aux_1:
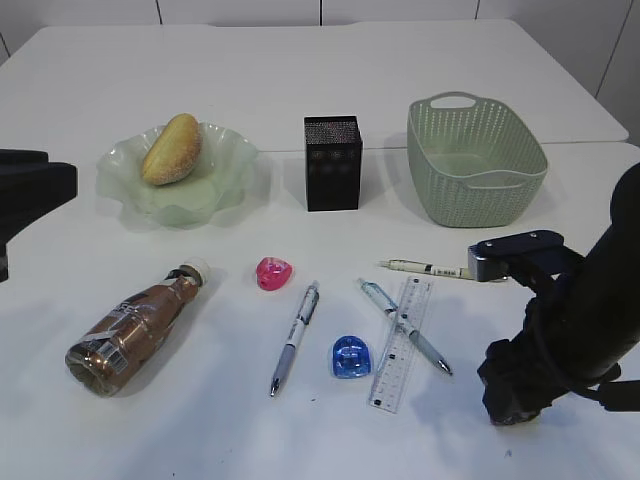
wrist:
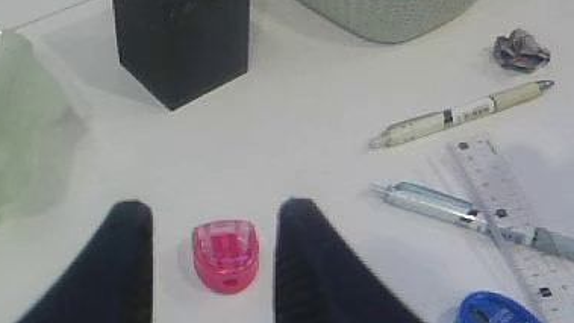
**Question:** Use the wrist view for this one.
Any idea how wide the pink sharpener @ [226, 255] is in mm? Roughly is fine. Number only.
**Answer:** 36

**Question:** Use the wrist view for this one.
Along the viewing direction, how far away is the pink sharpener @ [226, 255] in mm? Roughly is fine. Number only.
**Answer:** 409

